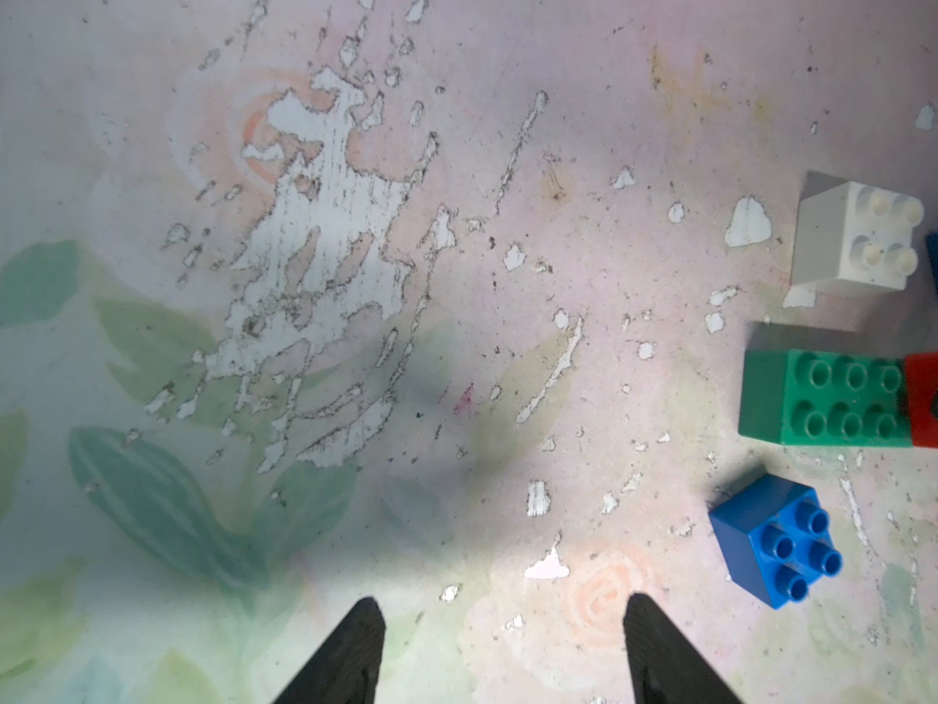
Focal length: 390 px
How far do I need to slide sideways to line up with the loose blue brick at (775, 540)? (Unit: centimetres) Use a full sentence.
Lining my fingers up with the loose blue brick at (775, 540) takes a sideways move of 9.2 centimetres to the right.

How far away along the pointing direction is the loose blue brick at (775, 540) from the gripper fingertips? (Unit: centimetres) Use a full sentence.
The approach depth from the fingertips to the loose blue brick at (775, 540) is about 3.4 centimetres.

